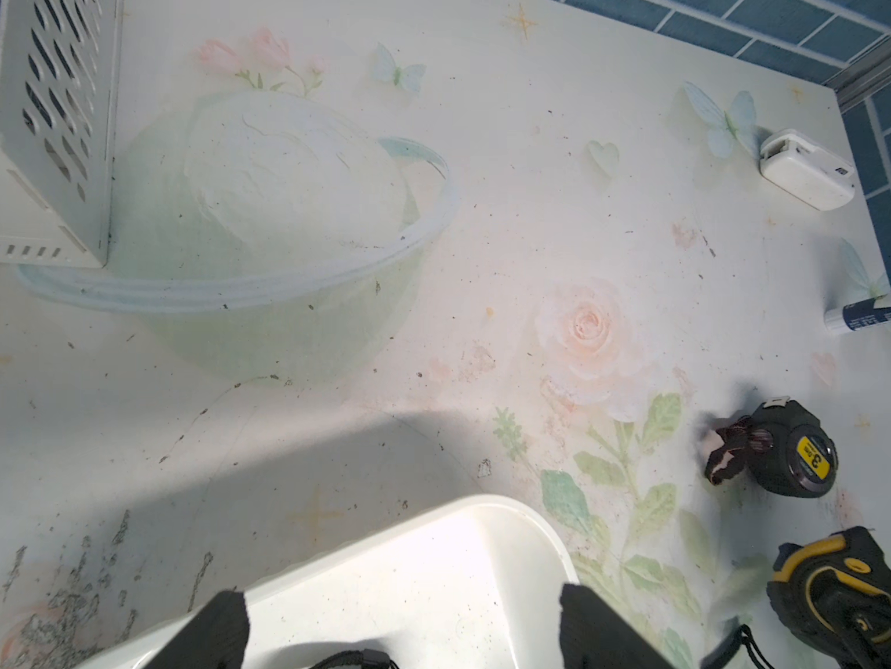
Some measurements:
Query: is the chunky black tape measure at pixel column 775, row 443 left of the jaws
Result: no
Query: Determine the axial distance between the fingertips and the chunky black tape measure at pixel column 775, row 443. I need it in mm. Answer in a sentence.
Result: In the gripper's forward direction, the gap from the tips to the chunky black tape measure at pixel column 775, row 443 measures 180 millimeters.
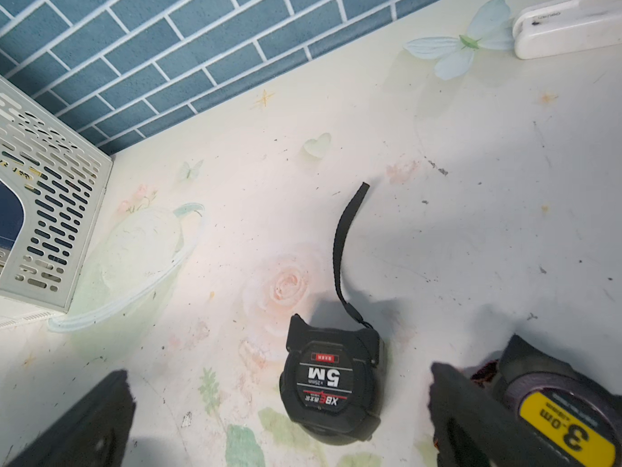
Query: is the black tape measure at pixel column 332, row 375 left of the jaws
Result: no
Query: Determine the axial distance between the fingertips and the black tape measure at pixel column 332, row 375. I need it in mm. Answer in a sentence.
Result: In the gripper's forward direction, the gap from the tips to the black tape measure at pixel column 332, row 375 measures 74 millimeters.
